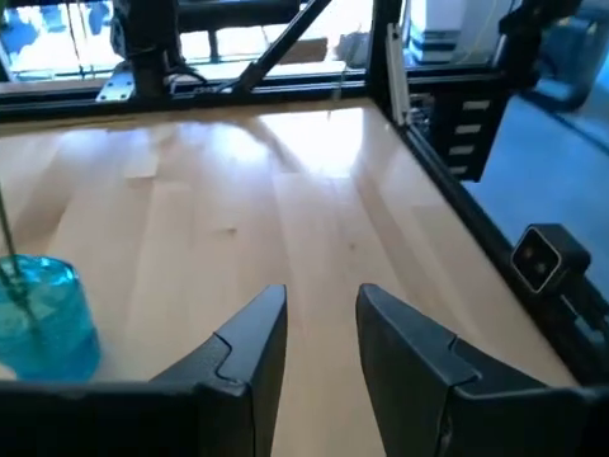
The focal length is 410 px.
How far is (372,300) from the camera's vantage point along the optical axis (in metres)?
0.093

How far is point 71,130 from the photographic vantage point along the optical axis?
24.65 inches

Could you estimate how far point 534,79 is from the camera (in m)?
0.777

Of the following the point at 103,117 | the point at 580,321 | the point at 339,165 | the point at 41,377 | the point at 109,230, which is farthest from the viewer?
the point at 103,117

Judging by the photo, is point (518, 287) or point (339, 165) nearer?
point (518, 287)

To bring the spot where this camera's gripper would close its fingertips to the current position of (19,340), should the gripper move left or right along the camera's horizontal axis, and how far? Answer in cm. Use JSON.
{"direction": "left", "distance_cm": 18.5}

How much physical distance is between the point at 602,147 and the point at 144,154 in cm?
319.0

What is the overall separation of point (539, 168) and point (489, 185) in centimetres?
44.7

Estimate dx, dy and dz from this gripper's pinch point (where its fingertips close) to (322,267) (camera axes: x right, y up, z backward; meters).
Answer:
(0.013, -0.018, -0.300)

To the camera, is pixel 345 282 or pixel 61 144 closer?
pixel 345 282

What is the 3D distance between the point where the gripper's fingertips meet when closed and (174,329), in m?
0.272

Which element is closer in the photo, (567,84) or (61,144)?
(61,144)

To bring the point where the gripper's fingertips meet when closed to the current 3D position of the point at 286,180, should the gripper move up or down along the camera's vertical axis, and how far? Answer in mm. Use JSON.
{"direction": "up", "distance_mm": 81}

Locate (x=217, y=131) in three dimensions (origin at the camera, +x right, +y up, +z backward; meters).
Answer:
(-0.135, 0.150, -0.628)

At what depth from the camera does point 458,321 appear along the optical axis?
0.365 metres

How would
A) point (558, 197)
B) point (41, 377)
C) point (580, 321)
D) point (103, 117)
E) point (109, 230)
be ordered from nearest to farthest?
point (41, 377), point (580, 321), point (109, 230), point (103, 117), point (558, 197)

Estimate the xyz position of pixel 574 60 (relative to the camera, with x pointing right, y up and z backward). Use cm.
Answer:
(206.6, 129.3, -324.5)

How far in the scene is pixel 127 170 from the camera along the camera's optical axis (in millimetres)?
538

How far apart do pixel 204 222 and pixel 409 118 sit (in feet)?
1.235

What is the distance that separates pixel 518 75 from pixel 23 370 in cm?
85.4

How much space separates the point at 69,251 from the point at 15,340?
185mm

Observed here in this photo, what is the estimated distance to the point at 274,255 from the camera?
42.0 cm

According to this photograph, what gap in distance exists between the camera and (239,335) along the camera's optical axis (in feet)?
0.240

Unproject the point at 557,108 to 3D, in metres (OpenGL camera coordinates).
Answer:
(1.974, 0.938, -3.296)

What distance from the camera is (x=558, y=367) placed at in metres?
0.330

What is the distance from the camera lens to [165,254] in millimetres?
417

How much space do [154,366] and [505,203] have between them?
232.8cm
